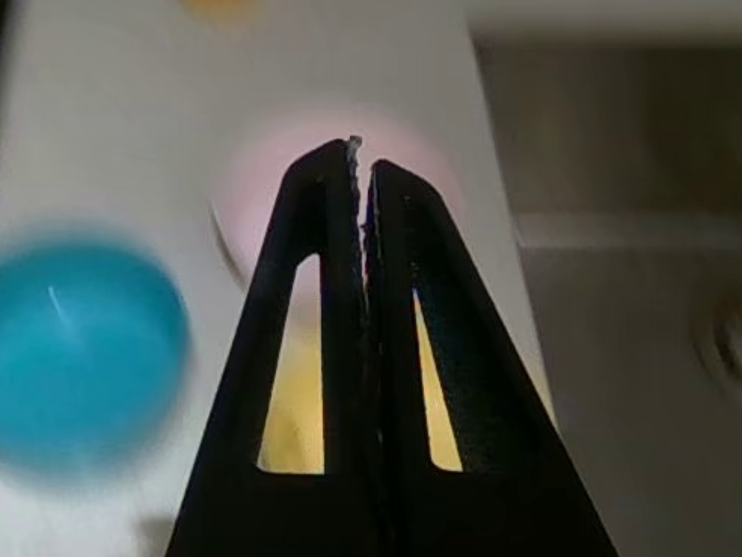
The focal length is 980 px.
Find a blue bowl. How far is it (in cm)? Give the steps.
Pixel: (49, 328)
Opposite edges: (52, 242), (52, 474)
Span in the image = 474 - 242 = 232 px
Physical span ≈ 10.8 cm
Distance from the camera = focal length * physical span / span in the image = 980 * 10.8 / 232 = 45.6 cm
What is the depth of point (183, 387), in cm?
44.7
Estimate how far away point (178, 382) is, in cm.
43.7
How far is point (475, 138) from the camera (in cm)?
56.6
